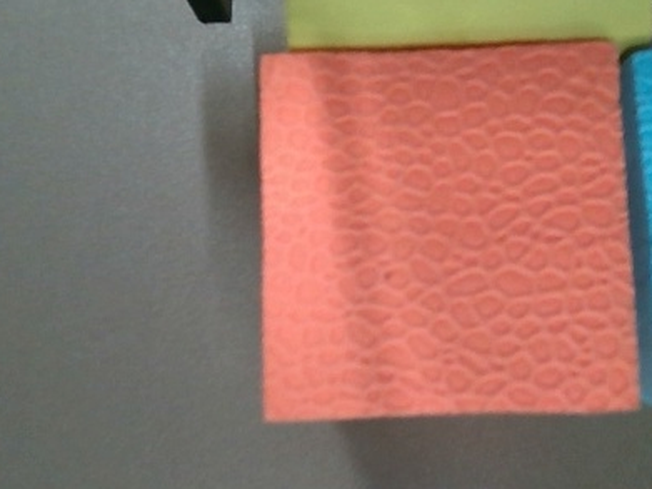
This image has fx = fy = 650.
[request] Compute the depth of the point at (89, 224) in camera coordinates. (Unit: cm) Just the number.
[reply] 17.4
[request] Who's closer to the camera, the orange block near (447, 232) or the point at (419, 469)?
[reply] orange block near (447, 232)
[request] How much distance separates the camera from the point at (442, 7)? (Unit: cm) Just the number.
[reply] 10.5
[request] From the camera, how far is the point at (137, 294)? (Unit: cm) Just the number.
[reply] 17.1
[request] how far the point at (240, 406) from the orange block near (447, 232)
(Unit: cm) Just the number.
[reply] 8.8
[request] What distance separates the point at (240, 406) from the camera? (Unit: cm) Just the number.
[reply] 16.6
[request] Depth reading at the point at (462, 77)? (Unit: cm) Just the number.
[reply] 10.3
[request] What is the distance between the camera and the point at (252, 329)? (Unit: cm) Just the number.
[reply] 16.8
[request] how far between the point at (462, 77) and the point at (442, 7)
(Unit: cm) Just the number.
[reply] 1.3
